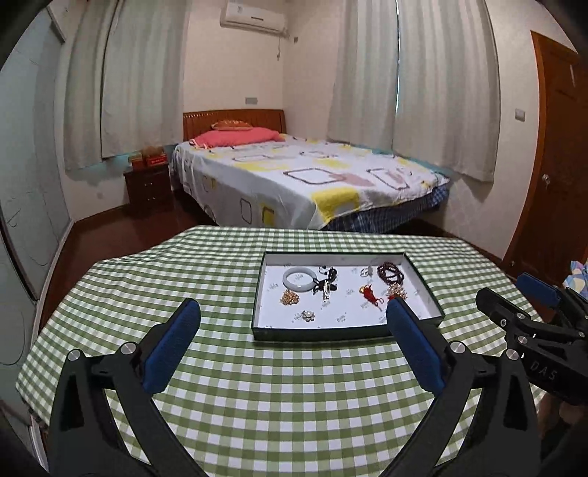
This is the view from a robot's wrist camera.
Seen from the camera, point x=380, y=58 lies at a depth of 1.45 metres.
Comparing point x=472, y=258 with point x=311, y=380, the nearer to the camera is point x=311, y=380.
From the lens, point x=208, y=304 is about 0.39 metres away.
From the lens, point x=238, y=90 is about 2.31 metres away.
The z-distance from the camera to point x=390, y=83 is 1.50 metres.
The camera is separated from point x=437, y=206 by 1.63 metres.
